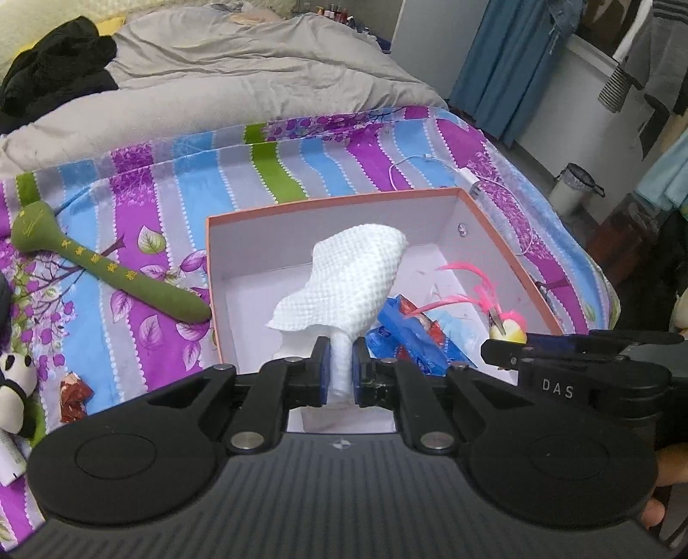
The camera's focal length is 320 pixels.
Measured in 3D, the distance from the spot at (494, 123) to the spot at (594, 396) is 93 inches.
As for the spot at (594, 396) and the spot at (494, 123), the farther away is the spot at (494, 123).
The photo places the spot at (73, 252) at a depth of 14 inches.
